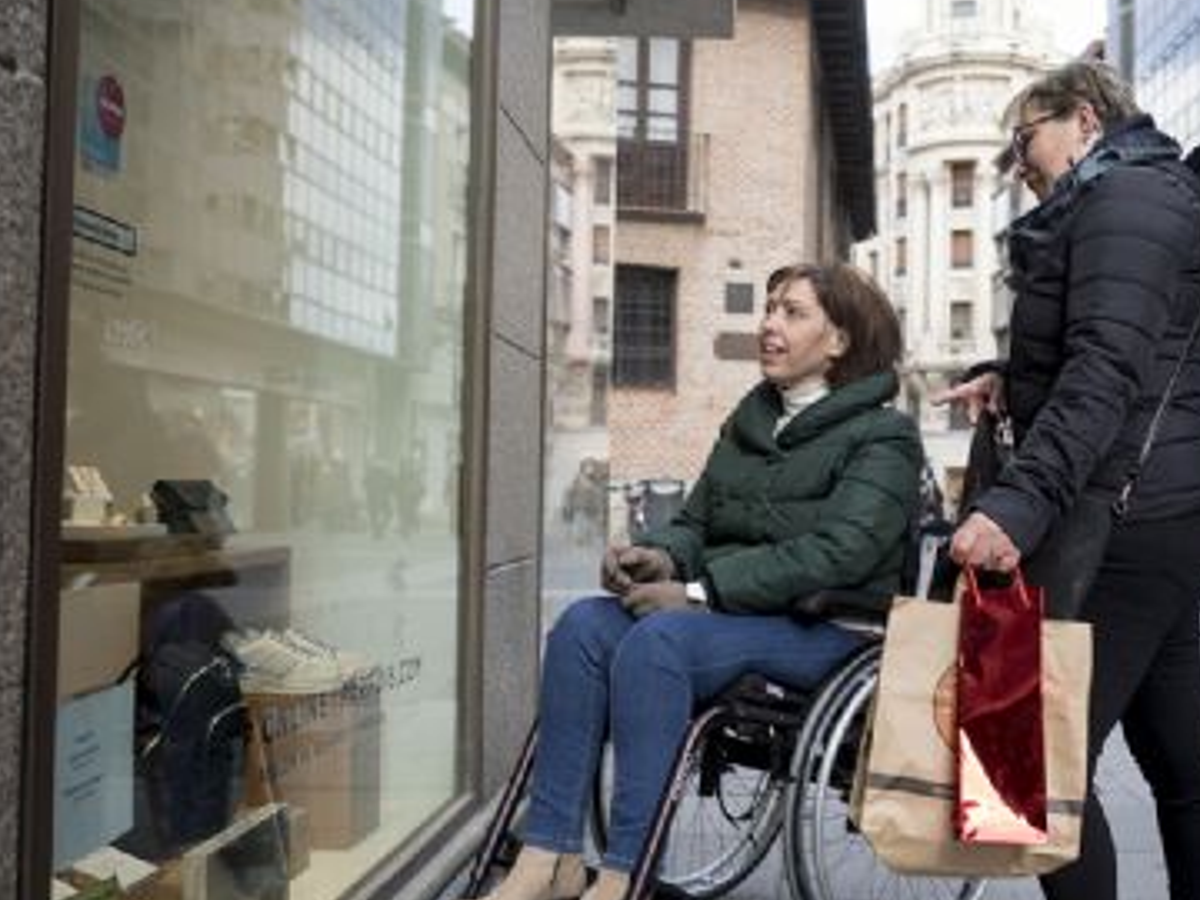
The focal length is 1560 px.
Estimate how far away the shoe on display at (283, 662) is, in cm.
317.6
